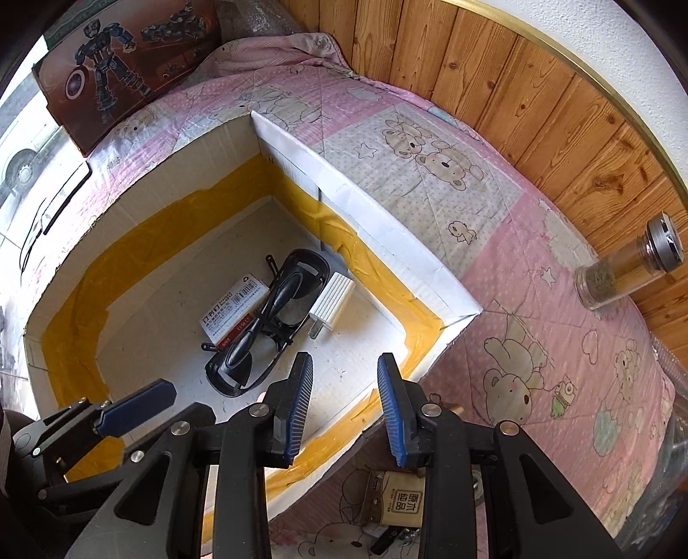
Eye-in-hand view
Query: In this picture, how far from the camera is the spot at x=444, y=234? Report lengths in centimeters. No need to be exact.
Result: 28 centimeters
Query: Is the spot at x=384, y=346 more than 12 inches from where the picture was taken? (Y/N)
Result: N
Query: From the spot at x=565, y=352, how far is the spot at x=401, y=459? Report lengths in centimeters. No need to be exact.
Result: 31 centimeters
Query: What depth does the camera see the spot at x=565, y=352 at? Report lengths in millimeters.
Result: 239 millimeters
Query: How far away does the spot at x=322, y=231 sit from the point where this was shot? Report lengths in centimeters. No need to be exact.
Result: 22 centimeters
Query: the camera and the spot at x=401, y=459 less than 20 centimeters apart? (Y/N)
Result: Y
